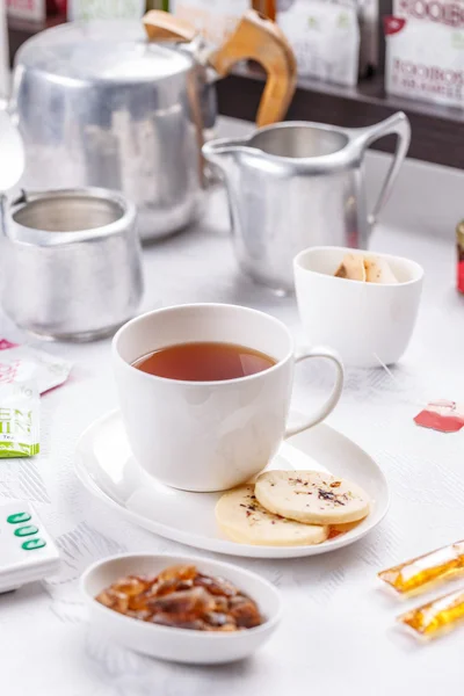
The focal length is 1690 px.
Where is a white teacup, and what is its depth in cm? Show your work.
Position in the image: (210, 408)
Edge pixels: (122, 406), (342, 383)
Span in pixels = √((342 − 122)² + (406 − 383)²) = 221 px
Actual span ≈ 11.4 cm
Distance from the camera = focal length × actual span ÷ span in pixels = 1690 × 11.4 ÷ 221 = 87.2 cm
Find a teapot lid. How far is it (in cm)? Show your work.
Position in the image: (101, 52)
Edge pixels: (22, 48), (191, 59)
Span in pixels = √((191 − 22)² + (59 − 48)²) = 169 px
Actual span ≈ 11.8 cm
Distance from the camera = focal length × actual span ÷ span in pixels = 1690 × 11.8 ÷ 169 = 118.0 cm
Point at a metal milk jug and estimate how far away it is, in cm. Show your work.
Position in the image: (301, 191)
Edge pixels: (233, 233), (407, 124)
Span in pixels = √((407 − 233)² + (233 − 124)²) = 205 px
Actual span ≈ 13.5 cm
Distance from the camera = focal length × actual span ÷ span in pixels = 1690 × 13.5 ÷ 205 = 111.3 cm
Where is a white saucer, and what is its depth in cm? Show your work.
Position in the image: (198, 508)
Edge pixels: (82, 483), (386, 494)
Span in pixels = √((386 − 82)² + (494 − 483)²) = 304 px
Actual span ≈ 16.1 cm
Distance from the camera = focal length × actual span ÷ span in pixels = 1690 × 16.1 ÷ 304 = 89.5 cm
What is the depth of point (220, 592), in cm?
78.5
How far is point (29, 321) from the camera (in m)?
1.053
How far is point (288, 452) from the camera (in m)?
0.920
